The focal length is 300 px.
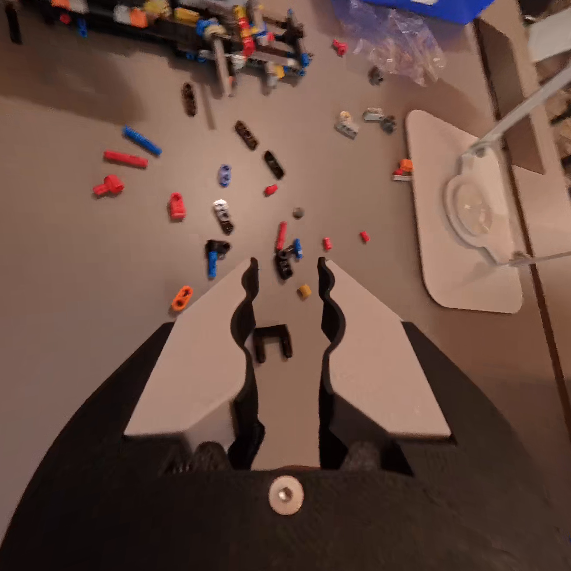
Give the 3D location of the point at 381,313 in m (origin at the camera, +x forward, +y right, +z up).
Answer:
(0.097, 0.032, -0.009)

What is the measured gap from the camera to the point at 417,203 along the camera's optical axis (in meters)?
0.303

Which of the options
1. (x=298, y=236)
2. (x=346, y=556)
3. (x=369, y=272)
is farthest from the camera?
(x=369, y=272)

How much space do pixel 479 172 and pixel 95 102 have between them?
40.0cm

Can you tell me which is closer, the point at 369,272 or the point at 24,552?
the point at 24,552

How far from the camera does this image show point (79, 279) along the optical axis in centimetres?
16.6

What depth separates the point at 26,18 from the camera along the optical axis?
0.182 metres

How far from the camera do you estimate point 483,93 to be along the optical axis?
423 mm

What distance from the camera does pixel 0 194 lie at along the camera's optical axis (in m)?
0.158

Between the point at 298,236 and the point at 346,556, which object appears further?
the point at 298,236

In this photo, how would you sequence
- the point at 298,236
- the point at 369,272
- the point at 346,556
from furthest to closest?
the point at 369,272
the point at 298,236
the point at 346,556

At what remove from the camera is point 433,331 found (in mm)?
279

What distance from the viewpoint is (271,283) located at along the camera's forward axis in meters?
0.216

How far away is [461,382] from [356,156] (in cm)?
25.6

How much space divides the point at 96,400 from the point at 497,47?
691 millimetres

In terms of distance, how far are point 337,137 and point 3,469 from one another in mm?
318

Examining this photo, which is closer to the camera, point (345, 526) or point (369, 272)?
point (345, 526)

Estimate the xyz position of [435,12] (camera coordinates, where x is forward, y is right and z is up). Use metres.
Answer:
(0.389, 0.197, 0.355)

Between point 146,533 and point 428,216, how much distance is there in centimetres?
33.2

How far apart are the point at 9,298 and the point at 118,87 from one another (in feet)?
0.480

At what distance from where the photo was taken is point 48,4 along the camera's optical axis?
177mm

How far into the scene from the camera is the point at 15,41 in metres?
0.162

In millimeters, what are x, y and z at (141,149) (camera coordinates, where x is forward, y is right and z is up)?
(196, -93, 88)
